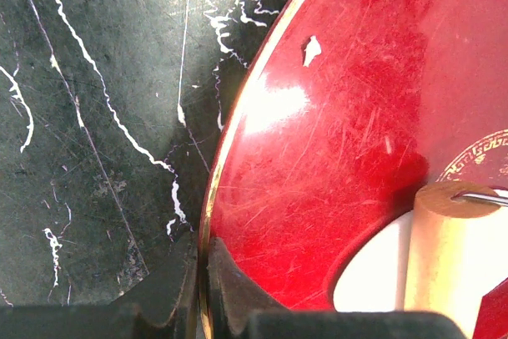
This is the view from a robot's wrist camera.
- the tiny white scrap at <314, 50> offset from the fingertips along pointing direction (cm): 3.5
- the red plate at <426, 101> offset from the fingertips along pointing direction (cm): 3.9
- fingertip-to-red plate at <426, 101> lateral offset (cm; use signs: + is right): +8.9
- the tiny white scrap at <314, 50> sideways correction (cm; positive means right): +3.8
